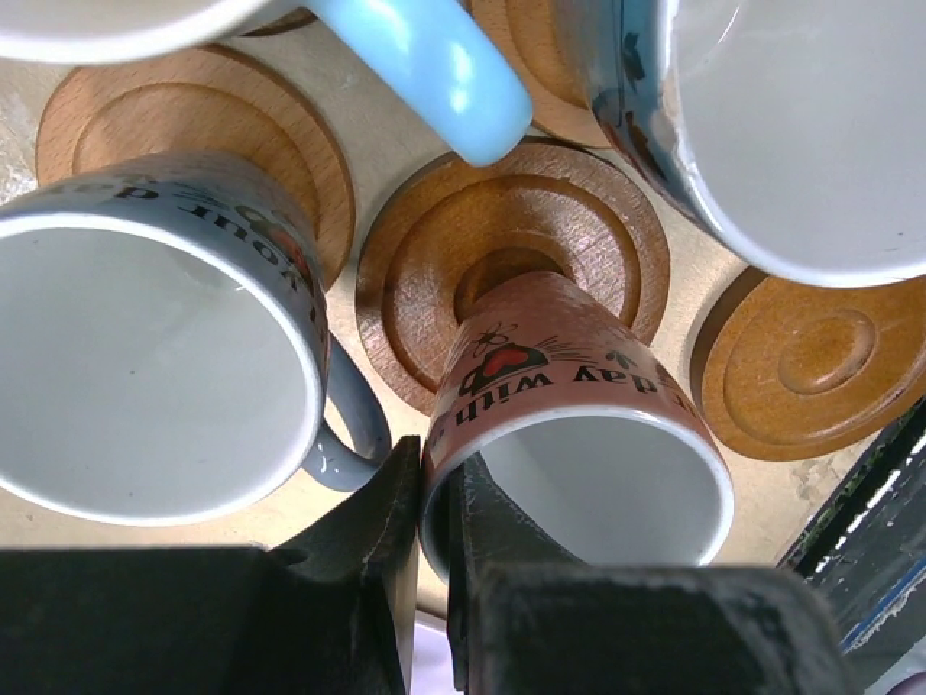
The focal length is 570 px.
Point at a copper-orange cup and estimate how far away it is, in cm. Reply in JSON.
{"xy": [586, 433], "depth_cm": 17.2}
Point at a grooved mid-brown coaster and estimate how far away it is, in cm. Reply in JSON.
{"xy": [213, 97], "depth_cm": 15.5}
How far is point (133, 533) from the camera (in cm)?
24.6
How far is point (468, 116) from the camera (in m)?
0.076
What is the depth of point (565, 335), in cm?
12.8
